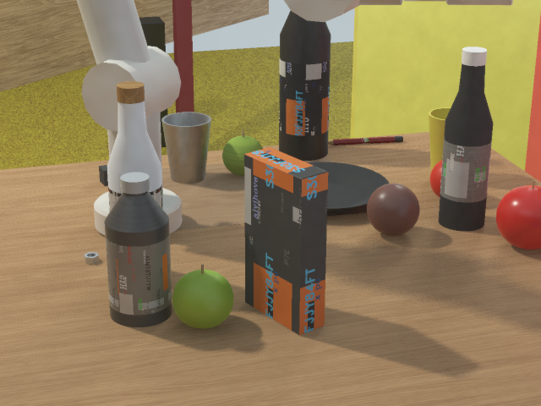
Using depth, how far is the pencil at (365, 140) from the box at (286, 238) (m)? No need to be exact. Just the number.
0.6
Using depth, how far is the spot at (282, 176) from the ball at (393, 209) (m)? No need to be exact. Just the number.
0.3
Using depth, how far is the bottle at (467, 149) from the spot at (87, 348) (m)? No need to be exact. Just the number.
0.5
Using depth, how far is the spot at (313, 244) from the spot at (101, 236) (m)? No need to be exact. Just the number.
0.4
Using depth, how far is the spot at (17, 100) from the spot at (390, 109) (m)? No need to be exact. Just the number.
2.5
